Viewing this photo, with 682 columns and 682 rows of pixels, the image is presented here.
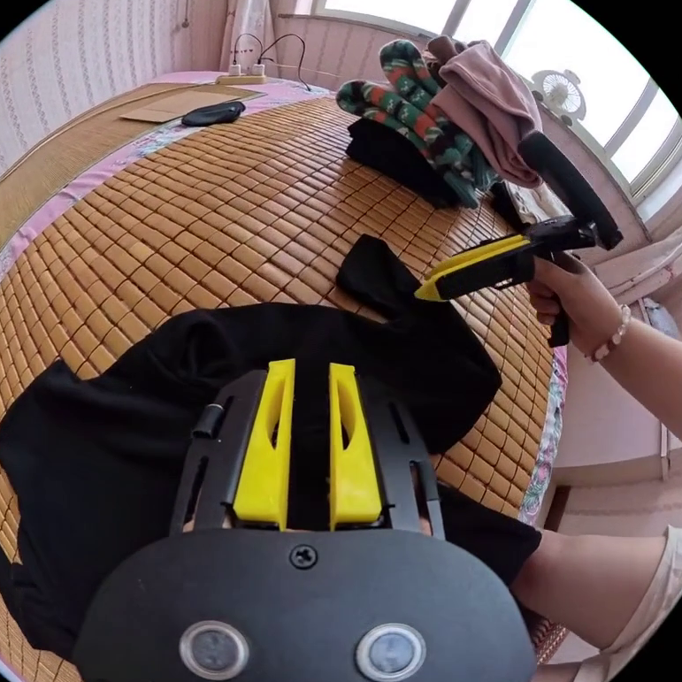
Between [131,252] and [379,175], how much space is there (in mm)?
440

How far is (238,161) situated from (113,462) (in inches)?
18.79

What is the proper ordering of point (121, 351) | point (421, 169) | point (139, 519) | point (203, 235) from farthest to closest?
point (421, 169) > point (203, 235) > point (121, 351) > point (139, 519)

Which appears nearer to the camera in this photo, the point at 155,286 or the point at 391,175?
the point at 155,286

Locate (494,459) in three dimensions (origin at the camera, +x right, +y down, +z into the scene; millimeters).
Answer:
(193, 139, 253)

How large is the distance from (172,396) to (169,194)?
319 mm

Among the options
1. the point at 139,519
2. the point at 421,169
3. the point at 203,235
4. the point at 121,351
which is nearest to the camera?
the point at 139,519

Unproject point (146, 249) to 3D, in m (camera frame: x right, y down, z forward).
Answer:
(-0.241, -0.122, 0.242)

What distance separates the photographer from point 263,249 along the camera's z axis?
0.283 meters

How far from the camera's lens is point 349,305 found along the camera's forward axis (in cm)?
28.2

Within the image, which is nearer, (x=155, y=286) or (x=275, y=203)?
(x=155, y=286)

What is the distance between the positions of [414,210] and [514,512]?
487mm

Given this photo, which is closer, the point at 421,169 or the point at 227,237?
the point at 227,237

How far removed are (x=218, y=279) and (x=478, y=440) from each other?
1.154 feet

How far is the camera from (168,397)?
185 mm

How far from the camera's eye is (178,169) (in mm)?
318

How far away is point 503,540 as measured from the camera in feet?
0.698

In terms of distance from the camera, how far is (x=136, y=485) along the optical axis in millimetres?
148

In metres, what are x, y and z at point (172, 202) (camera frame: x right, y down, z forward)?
(-0.241, -0.213, 0.283)

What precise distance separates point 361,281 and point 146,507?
0.327m

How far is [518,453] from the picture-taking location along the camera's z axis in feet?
0.875

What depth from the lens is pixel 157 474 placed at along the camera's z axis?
0.158m

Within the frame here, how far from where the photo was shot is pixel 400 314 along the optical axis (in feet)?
0.930
